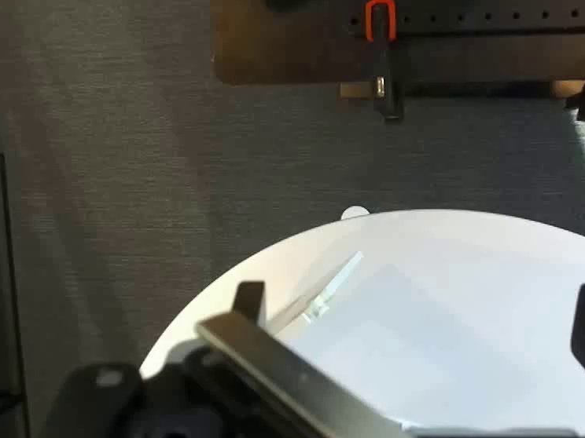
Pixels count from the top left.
Q: distance point <461, 392> and point <420, 58>
(Unit: centimeters) Just the number.
A: 43.7
Q: distance point <306, 173> and point <22, 111>
(Unit: centimeters) Just the number.
A: 91.6
Q: distance point <182, 337> and point <527, 52>
(Unit: centimeters) Just the number.
A: 59.7
Q: please estimate depth for point <461, 392>
(Unit: centimeters) Just the number.
A: 75.0
Q: What distance is point <527, 52> from the camera at? (Unit: centimeters) Just the number.
A: 54.8
Q: point <182, 337> vs point <306, 173>, which is further away
A: point <306, 173>
Q: does the camera sit more than 130 cm from point <80, 184>
(yes/no)
A: yes
